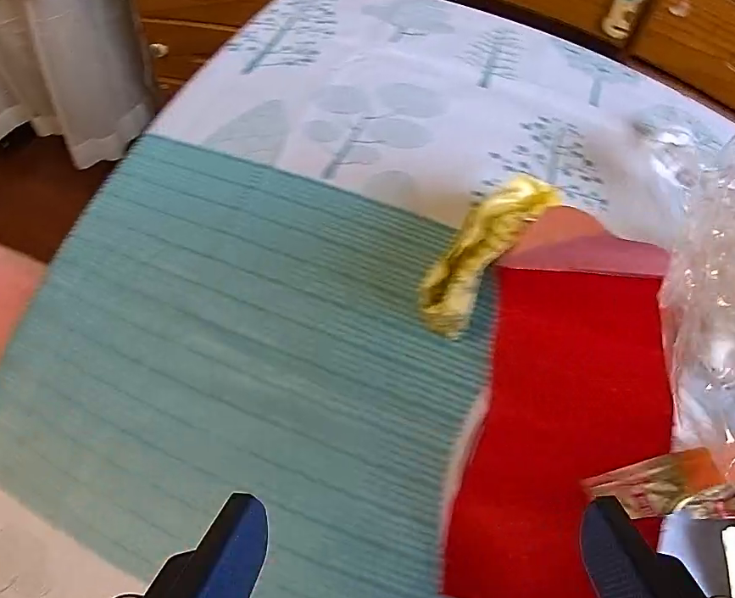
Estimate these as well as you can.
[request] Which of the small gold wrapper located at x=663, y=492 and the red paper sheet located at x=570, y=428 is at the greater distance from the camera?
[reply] the red paper sheet
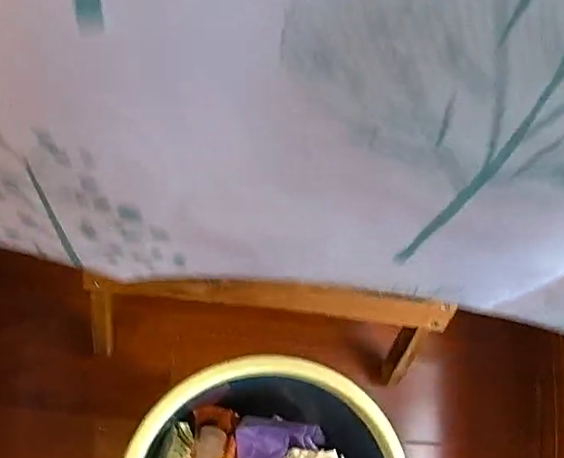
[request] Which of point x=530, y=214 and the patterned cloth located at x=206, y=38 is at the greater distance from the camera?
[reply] point x=530, y=214
